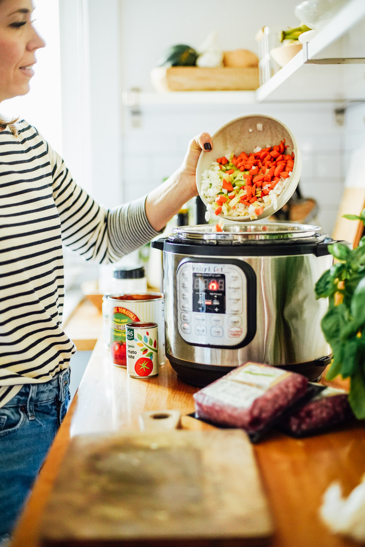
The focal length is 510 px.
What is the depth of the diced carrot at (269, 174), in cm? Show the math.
Edge pixels: (272, 166), (269, 181)
True size: about 3.2 cm
Size in pixels = sqrt((272 - 269)^2 + (181 - 166)^2) = 15 px
Depth = focal length * true size / size in pixels = 510 * 3.2 / 15 = 108.8 cm
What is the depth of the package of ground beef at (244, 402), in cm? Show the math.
Edge pixels: (196, 414), (308, 381)
True size: about 16.2 cm
Size in pixels = sqrt((308 - 196)^2 + (414 - 381)^2) = 117 px
Depth = focal length * true size / size in pixels = 510 * 16.2 / 117 = 70.6 cm
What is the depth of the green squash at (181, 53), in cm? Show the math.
Edge pixels: (158, 65), (198, 54)
True size: about 15.4 cm
Size in pixels = sqrt((198 - 158)^2 + (65 - 54)^2) = 41 px
Depth = focal length * true size / size in pixels = 510 * 15.4 / 41 = 191.6 cm
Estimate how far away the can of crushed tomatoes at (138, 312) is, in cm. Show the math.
Edge pixels: (126, 293), (126, 366)
True size: about 15.0 cm
Size in pixels = 366 - 293 = 73 px
Depth = focal length * true size / size in pixels = 510 * 15.0 / 73 = 104.8 cm
